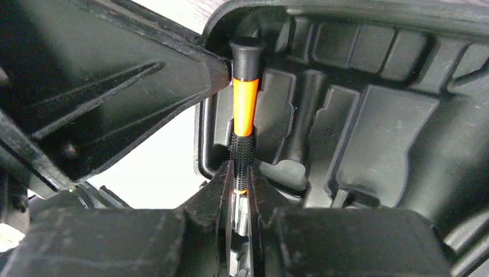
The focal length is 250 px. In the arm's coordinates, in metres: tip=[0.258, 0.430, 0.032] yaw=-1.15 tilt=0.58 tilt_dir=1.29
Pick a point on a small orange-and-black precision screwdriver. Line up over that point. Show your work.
Small orange-and-black precision screwdriver: pixel (247, 45)
Spot straight below the gripper: (240, 167)
Error right in the image: about 0.010 m
Error up in the image: about 0.071 m
Image right, in the arm's axes = (cos(yaw), sin(yaw)) = (cos(-1.15), sin(-1.15)) = (0.408, -0.913)
Image up, in the arm's axes = (-sin(yaw), cos(yaw)) = (0.913, 0.408)
Move = error right * image right + error up * image up = 0.010 * (0.408, -0.913) + 0.071 * (0.913, 0.408) = (0.069, 0.020) m
Goal = tip + move = (0.258, 0.430) + (0.069, 0.020) = (0.327, 0.450) m
Length of the move = sqrt(0.069^2 + 0.020^2) = 0.072 m
Lined up already (within 0.02 m)? 0.072 >= 0.02, so no
